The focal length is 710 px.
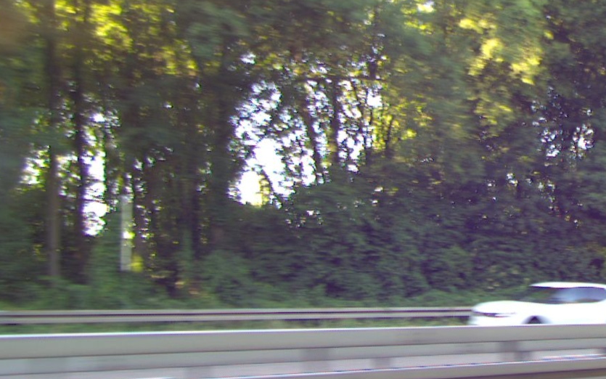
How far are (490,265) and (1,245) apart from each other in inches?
652

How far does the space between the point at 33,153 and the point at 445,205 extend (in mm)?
14320

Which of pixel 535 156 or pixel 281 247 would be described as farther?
pixel 535 156

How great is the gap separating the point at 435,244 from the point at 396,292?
2.50 meters

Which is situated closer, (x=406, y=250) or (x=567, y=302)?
(x=567, y=302)

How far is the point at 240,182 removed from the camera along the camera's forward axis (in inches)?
1293

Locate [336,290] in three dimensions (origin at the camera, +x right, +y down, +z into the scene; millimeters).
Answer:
(1236, 3506, 26225)

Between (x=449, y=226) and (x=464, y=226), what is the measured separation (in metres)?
1.27

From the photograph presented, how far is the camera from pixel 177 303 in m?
21.1

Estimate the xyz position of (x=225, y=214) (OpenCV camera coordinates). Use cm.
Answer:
(-280, 94, 2815)

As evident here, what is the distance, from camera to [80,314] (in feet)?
64.2

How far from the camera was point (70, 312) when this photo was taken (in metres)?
19.5

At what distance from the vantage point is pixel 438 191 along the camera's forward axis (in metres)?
29.6

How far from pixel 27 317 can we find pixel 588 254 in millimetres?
21014

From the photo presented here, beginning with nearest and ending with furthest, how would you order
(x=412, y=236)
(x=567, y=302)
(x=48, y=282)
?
1. (x=567, y=302)
2. (x=48, y=282)
3. (x=412, y=236)

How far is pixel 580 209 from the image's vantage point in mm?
28391

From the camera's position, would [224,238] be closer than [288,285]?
No

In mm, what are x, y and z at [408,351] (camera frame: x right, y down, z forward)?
(1201, 1763, 8015)

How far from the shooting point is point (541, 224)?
2802cm

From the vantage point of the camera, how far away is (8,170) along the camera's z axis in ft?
79.9

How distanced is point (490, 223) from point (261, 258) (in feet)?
29.8

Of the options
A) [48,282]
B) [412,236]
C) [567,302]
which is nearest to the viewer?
[567,302]

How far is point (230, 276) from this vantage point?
82.5 ft
